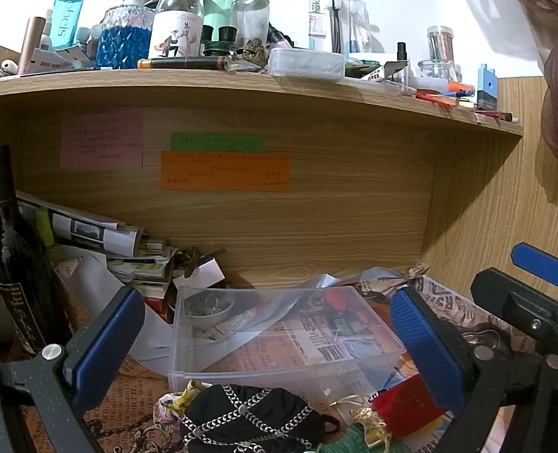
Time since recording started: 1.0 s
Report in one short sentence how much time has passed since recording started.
1.0 s has passed since recording started.
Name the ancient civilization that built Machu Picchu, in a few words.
The Inca civilization
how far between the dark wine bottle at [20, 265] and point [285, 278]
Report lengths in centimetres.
42.7
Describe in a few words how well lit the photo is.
Well lit, with some shadows
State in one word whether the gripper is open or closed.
Open
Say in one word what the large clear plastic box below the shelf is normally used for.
Storage
